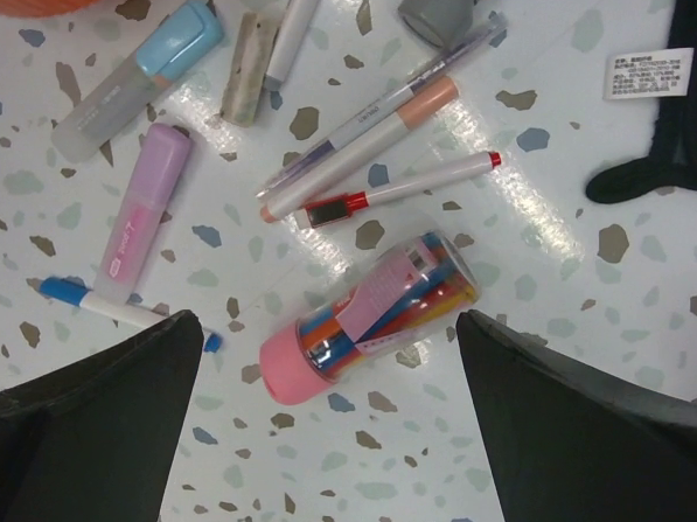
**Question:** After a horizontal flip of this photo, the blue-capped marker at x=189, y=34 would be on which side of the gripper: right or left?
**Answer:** Right

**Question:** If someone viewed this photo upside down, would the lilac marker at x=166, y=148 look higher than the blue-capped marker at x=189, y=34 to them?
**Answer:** Yes

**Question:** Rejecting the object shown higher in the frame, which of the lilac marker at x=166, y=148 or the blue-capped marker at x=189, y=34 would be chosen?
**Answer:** The lilac marker

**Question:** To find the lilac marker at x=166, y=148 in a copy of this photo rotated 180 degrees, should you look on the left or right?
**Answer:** Right

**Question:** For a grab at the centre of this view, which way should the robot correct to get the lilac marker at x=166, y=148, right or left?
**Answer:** Left

